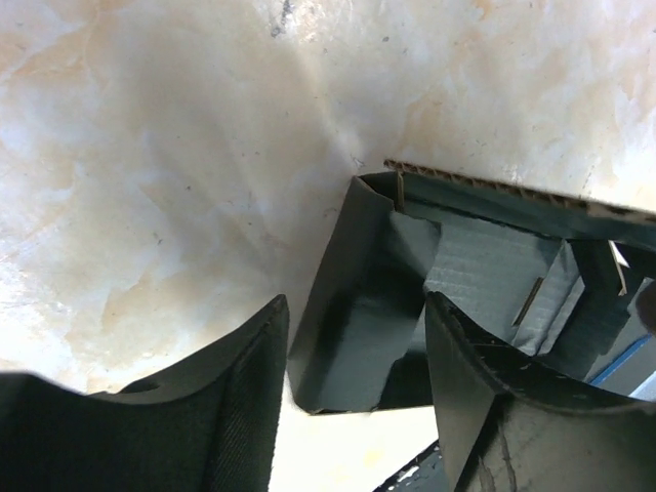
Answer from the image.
Input: How far back from the lens is the spot at pixel (572,385)?
a. 143 mm
b. 76 mm
Output: b.
Input: How far does the spot at pixel (439,149) sit from the spot at pixel (133,350)?
a. 184 mm
b. 128 mm
c. 265 mm
Output: b.
Input: Find the depth of the spot at pixel (133,350).
a. 148 mm
b. 359 mm
c. 559 mm
d. 230 mm
Output: a.
Input: Which one's further back, the spot at pixel (517,236) or the spot at pixel (33,156)?
a. the spot at pixel (33,156)
b. the spot at pixel (517,236)
Output: b.
Input: Distance of the spot at pixel (366,108) from camera < 60 mm?
a. Yes
b. No
Output: b.
Input: Please report the distance between the lens and the spot at pixel (376,357).
a. 160 mm
b. 47 mm
c. 87 mm
Output: a.
Input: What's the depth of the spot at pixel (439,149) in this frame?
a. 323 mm
b. 1229 mm
c. 166 mm
d. 630 mm
Output: c.
